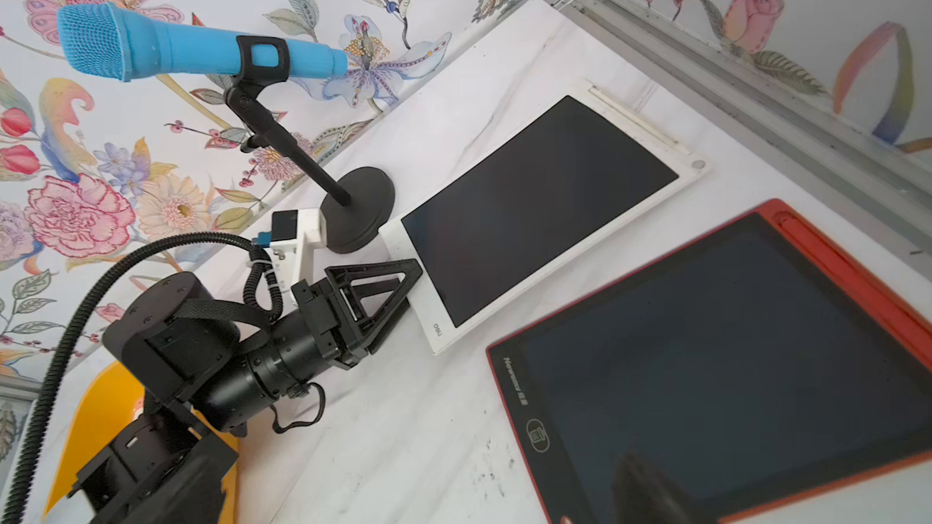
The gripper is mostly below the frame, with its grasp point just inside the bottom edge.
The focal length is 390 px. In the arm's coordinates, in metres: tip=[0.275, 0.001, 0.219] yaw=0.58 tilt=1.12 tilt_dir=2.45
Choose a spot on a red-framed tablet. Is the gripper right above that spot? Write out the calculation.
Red-framed tablet: pixel (731, 372)
Where the gripper would land: (582, 519)
Error right in the image ≈ 0.102 m
Error up in the image ≈ 0.070 m
Image right, in the arm's axes = (cos(yaw), sin(yaw)) = (cos(0.58), sin(0.58)) = (0.836, 0.548)
Image up, in the arm's axes = (-sin(yaw), cos(yaw)) = (-0.548, 0.836)
Move = error right * image right + error up * image up = 0.102 * (0.836, 0.548) + 0.070 * (-0.548, 0.836) = (0.047, 0.114) m
Target = tip + move = (0.275, 0.001) + (0.047, 0.114) = (0.322, 0.115) m
Length of the move = sqrt(0.047^2 + 0.114^2) = 0.123 m
Lined up (within 0.02 m)? 0.123 >= 0.02, so no
